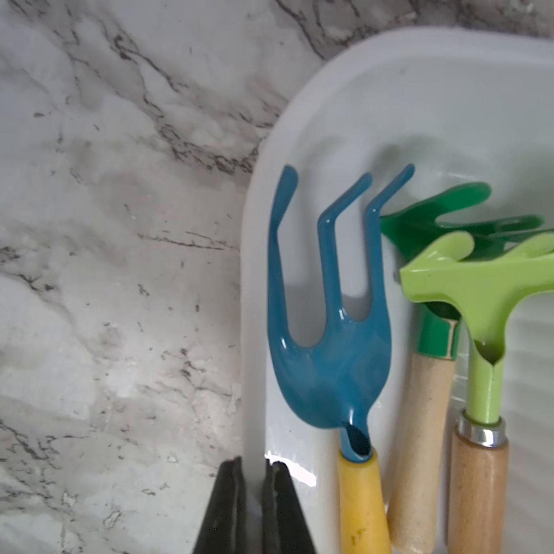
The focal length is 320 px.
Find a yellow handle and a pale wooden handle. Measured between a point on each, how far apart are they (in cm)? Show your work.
Yellow handle: pixel (365, 546), depth ≈ 14.7 cm
Pale wooden handle: pixel (413, 504), depth ≈ 16.1 cm
Offset across the image ≈ 3.0 cm
Depth offset = 16.1 - 14.7 = 1.4 cm
Distance = √(offset across the image² + depth offset²) = √(3.0² + 1.4²) = 3.3 cm
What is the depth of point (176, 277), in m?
0.152
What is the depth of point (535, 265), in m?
0.122
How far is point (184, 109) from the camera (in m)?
0.142
